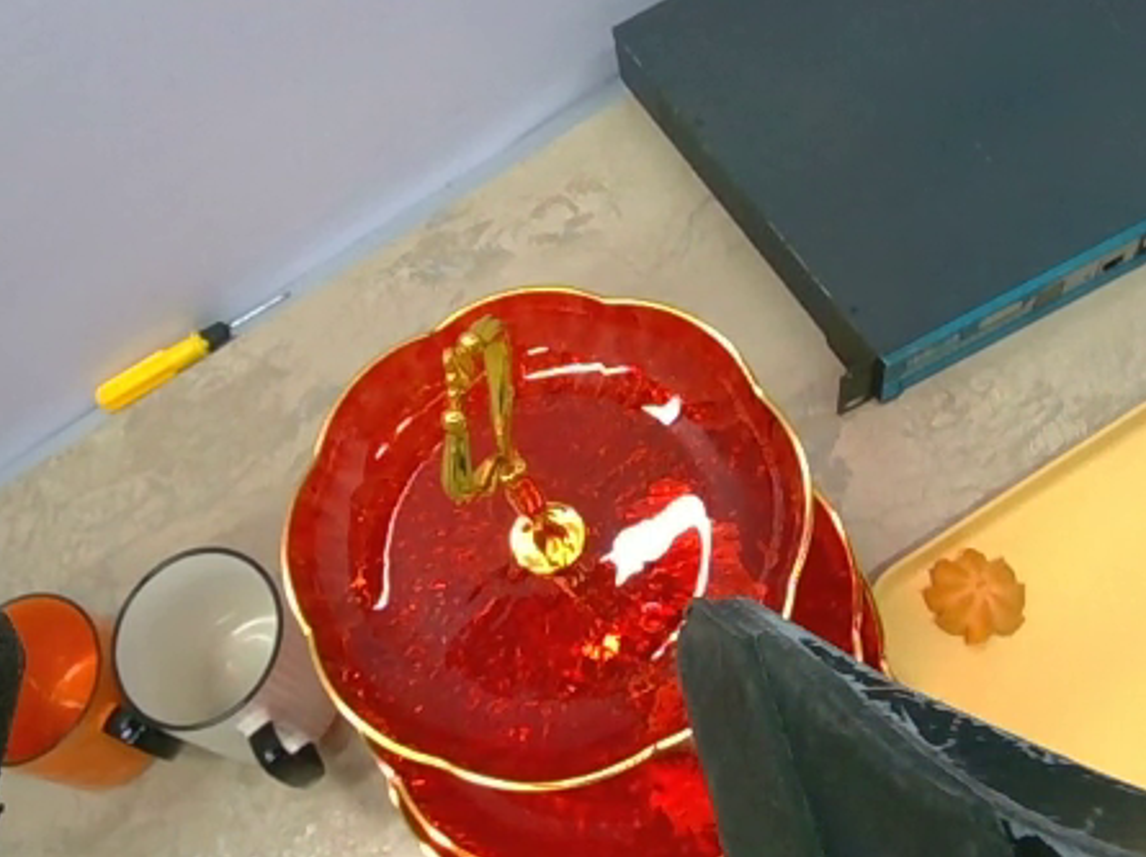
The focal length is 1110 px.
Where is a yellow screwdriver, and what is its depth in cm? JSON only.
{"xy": [148, 374], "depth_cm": 72.1}
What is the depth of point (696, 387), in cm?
34.2
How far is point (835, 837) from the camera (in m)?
0.098
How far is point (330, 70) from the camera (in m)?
0.648
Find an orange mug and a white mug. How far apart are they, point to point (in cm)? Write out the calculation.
Orange mug: pixel (65, 747), depth ≈ 53.1 cm
White mug: pixel (186, 649), depth ≈ 55.5 cm
Offset in the image plane ≈ 6.9 cm
Depth offset = 55.5 − 53.1 = 2.4 cm
Distance = √(offset in the image plane² + depth offset²) = √(6.9² + 2.4²) = 7.3 cm
